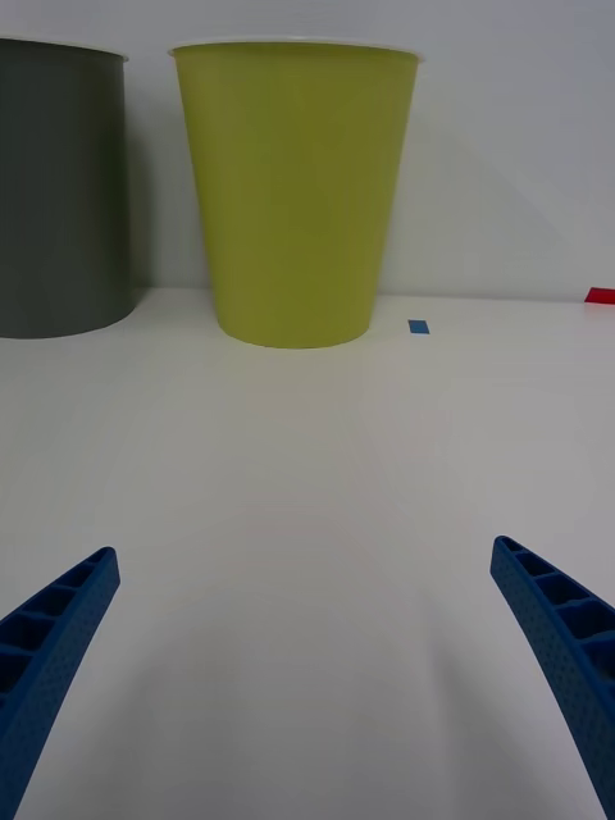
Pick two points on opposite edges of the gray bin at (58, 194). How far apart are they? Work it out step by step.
Physical size ≈ 23.0 cm
Opposite edges: (73, 46), (73, 333)
Apparent size = 333 - 46 = 287 px
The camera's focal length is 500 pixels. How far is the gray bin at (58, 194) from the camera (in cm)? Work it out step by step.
Depth = focal length × physical size / apparent size = 500 × 23.0 / 287 = 40.1 cm
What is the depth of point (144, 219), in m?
0.573
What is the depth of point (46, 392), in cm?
37.7
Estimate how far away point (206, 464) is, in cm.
30.6
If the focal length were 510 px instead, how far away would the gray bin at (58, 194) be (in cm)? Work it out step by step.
Depth = focal length × physical size / apparent size = 510 × 23.0 / 287 = 40.9 cm
